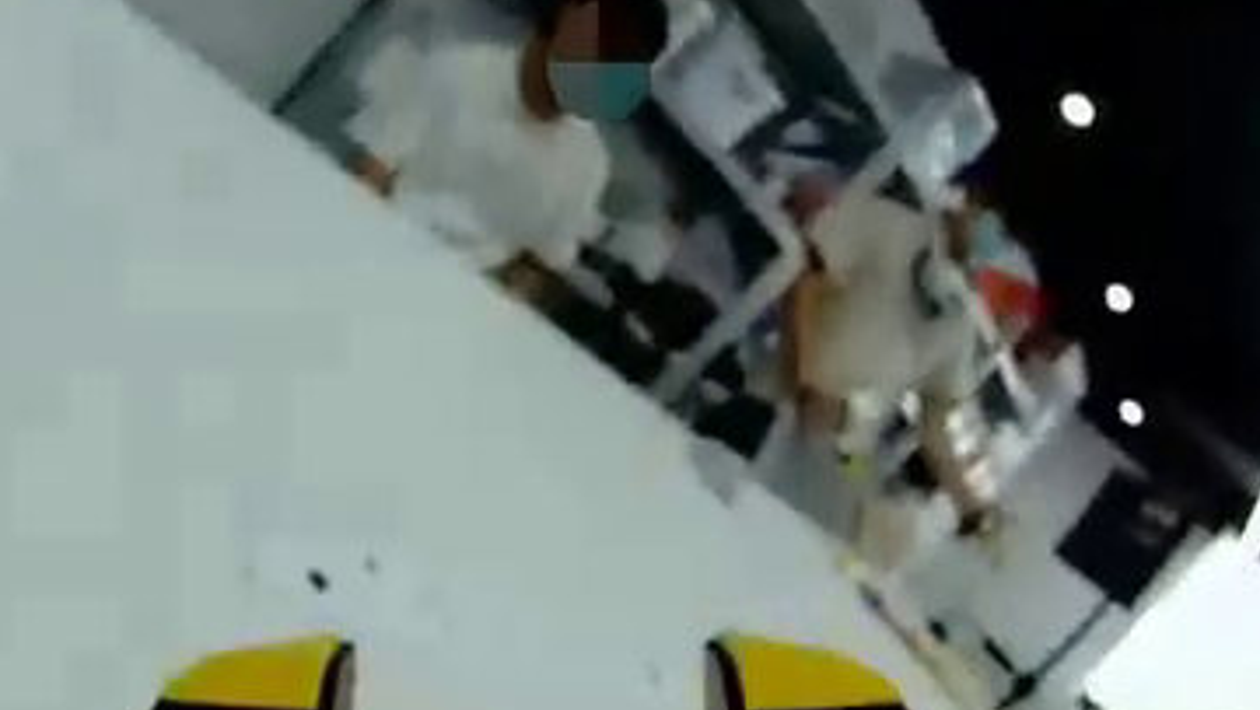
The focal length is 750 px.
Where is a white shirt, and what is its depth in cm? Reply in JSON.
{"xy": [502, 183], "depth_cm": 140.6}
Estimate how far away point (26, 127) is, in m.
0.336
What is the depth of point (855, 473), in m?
1.448
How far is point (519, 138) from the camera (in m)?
1.376
